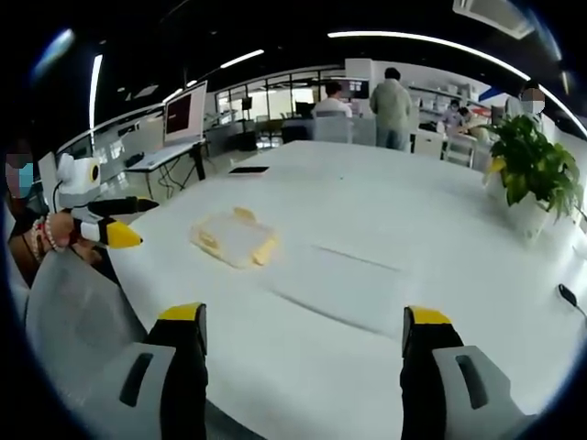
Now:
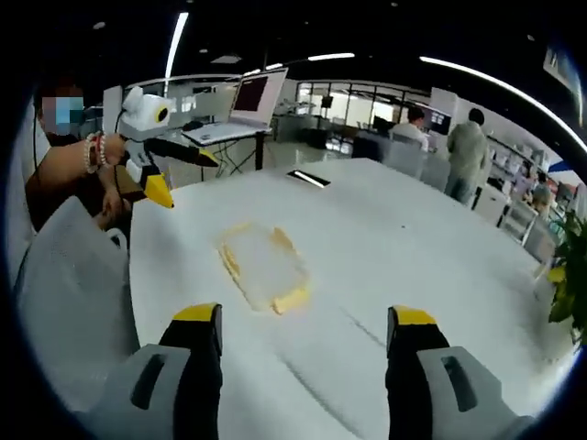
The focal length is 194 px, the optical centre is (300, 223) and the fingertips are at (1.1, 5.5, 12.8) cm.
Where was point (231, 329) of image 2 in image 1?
[223, 291]
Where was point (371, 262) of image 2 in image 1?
[324, 209]
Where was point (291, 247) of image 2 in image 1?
[252, 216]
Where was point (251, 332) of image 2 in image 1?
[241, 284]
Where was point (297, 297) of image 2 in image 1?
[271, 248]
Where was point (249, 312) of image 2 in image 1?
[236, 272]
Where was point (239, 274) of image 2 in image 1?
[219, 248]
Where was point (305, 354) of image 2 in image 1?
[294, 283]
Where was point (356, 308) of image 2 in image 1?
[323, 240]
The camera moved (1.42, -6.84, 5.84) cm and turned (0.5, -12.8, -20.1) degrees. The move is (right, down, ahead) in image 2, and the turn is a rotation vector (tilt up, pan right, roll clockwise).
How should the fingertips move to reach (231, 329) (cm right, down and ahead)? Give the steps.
Match in image 1: (223, 291)
Lens distortion: too large to triangulate
Estimated depth ≈ 20.8 cm
Right of the camera ≈ -8.7 cm
Down from the camera ≈ 13.5 cm
Offset = (right, down, depth) - fingertips = (-8.7, 13.5, 20.8) - (1.1, 5.5, 12.8) = (-9.8, 8.0, 8.0) cm
Would the fingertips close on that exact spot? no
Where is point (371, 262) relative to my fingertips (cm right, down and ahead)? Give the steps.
Match in image 1: (324, 209)
Lens distortion: too large to triangulate
Estimated depth ≈ 34.5 cm
Right of the camera ≈ 13.3 cm
Down from the camera ≈ 7.5 cm
Offset = (right, down, depth) - fingertips = (13.3, 7.5, 34.5) - (1.1, 5.5, 12.8) = (12.2, 2.0, 21.7) cm
Would the fingertips close on that exact spot? no
